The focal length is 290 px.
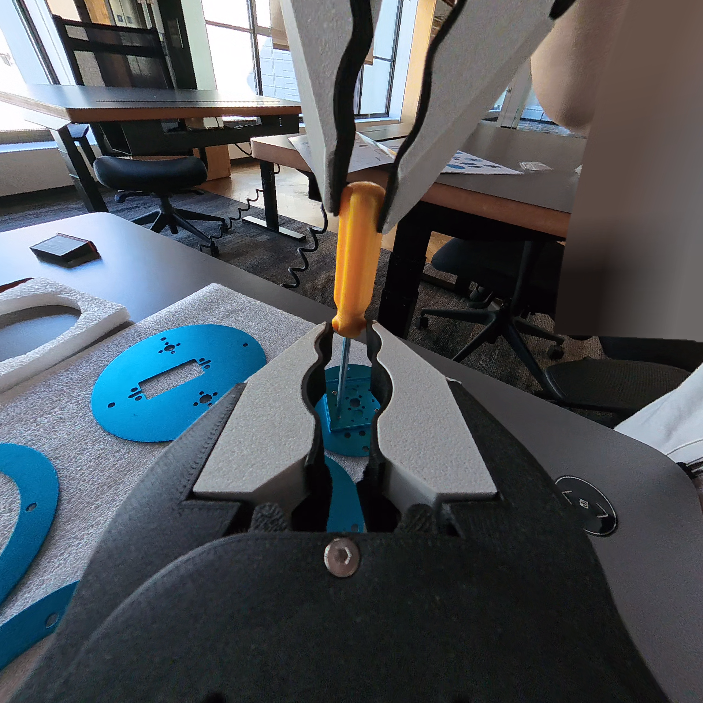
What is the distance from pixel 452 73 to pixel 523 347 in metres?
1.265

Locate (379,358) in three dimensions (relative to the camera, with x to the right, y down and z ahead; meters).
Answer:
(0.010, 0.003, 0.105)

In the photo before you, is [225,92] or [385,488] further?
[225,92]

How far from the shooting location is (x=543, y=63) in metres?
0.206

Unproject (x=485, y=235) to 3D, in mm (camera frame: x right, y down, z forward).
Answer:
(225, -194, 495)

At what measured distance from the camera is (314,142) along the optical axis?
0.097 metres

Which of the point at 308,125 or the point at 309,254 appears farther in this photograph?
the point at 309,254

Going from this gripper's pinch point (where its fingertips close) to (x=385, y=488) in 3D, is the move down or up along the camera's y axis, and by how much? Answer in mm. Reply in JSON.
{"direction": "down", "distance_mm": 49}

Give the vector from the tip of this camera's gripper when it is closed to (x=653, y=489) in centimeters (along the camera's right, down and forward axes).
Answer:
(19.6, 10.3, 3.8)

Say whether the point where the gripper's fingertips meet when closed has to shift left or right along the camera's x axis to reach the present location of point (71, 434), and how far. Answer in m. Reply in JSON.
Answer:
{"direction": "left", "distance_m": 0.176}

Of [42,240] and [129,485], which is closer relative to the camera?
[129,485]

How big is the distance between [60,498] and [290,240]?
84.78 inches

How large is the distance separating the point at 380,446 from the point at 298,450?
0.020 metres

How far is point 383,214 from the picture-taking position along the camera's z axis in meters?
0.106

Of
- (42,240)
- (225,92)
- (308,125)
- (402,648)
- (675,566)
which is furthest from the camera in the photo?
(225,92)

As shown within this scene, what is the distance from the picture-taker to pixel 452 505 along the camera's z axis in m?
0.062

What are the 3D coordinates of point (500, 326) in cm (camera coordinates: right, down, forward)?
(61.6, -10.4, 122.0)

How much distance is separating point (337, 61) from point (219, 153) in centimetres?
367.2

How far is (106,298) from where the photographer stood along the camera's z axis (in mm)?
303

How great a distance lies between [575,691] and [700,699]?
0.178 meters

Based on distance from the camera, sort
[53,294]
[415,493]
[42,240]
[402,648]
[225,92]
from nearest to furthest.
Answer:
1. [402,648]
2. [415,493]
3. [53,294]
4. [42,240]
5. [225,92]

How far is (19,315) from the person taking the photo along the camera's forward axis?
27.1cm

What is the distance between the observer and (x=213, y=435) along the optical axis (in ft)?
0.253

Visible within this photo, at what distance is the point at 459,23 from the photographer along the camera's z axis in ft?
0.226

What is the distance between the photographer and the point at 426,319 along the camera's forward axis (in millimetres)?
1432

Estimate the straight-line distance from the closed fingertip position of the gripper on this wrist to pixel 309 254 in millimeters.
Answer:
1940

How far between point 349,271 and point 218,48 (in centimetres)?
466.2
